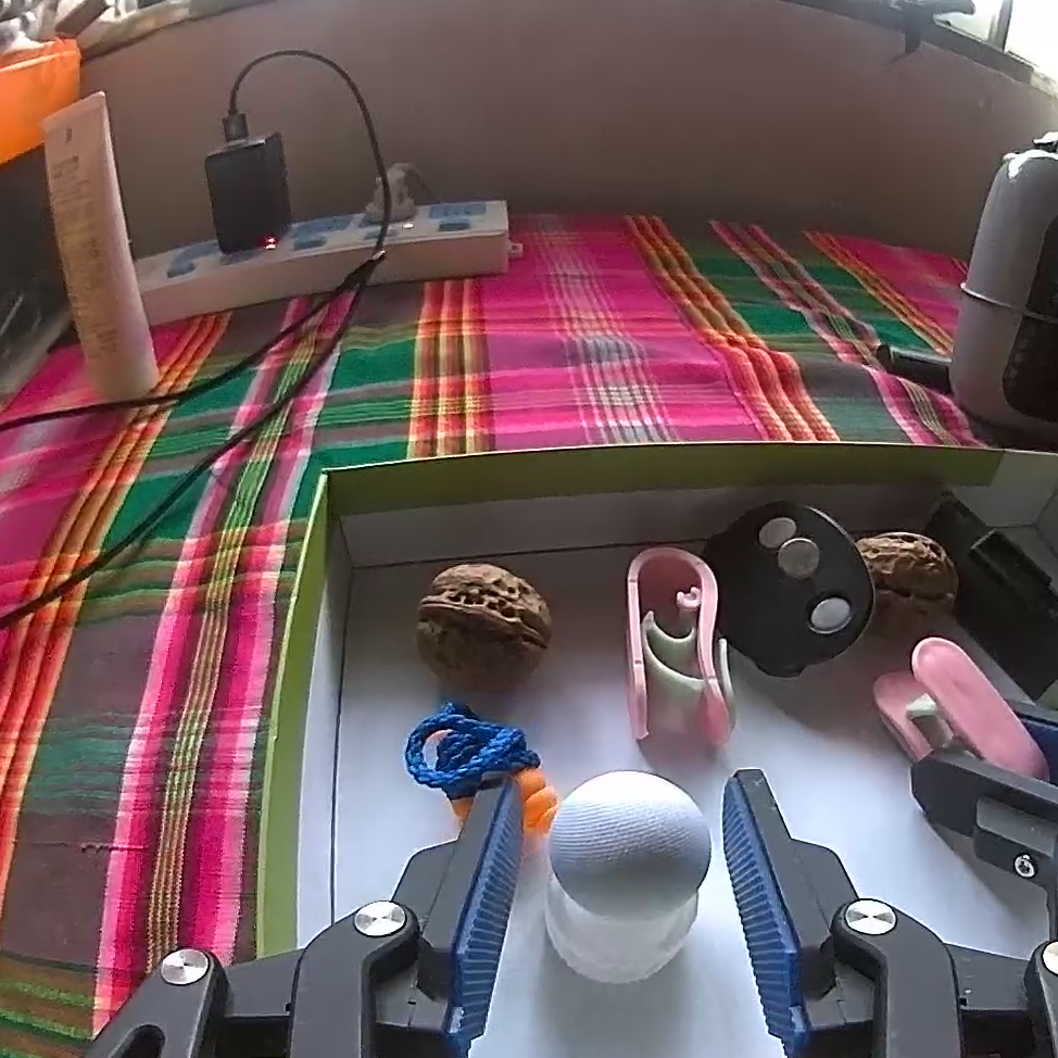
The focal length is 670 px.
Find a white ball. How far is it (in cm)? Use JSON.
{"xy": [630, 844], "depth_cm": 9.7}
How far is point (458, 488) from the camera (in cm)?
16.4
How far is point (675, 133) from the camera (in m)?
0.420
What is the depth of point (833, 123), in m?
0.426
